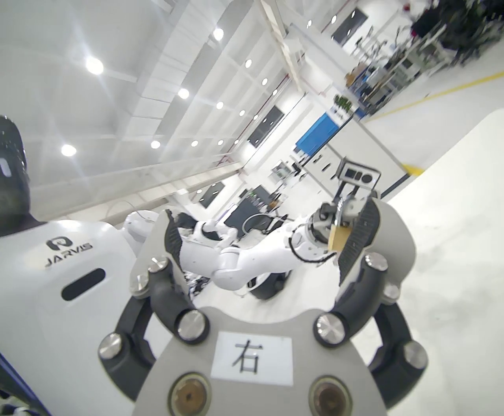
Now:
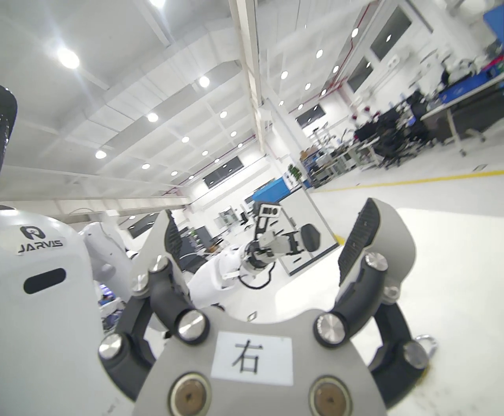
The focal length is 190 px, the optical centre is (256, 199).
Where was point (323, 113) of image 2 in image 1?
[365, 17]
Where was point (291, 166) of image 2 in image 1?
[337, 97]
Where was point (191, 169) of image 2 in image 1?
[234, 133]
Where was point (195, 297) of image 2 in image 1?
[243, 268]
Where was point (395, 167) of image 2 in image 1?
[473, 60]
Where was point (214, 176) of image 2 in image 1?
[258, 134]
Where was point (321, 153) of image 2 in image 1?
[372, 69]
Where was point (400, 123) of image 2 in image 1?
[469, 0]
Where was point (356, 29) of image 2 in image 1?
out of view
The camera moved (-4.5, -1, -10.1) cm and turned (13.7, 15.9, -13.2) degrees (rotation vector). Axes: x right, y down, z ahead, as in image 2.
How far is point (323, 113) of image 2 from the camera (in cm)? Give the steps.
In image 1: (365, 17)
Lens distortion: too large to triangulate
Estimated depth ≈ 689.0 cm
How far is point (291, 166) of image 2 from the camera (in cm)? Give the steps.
In image 1: (337, 97)
Lens distortion: small
Corrected for the turn = (337, 97) rotated by (-13.7, -15.9, 13.2) degrees = (289, 167)
Disparity in x = 289 − 291 = -2 px, too small to triangulate
Estimated depth ≈ 656.6 cm
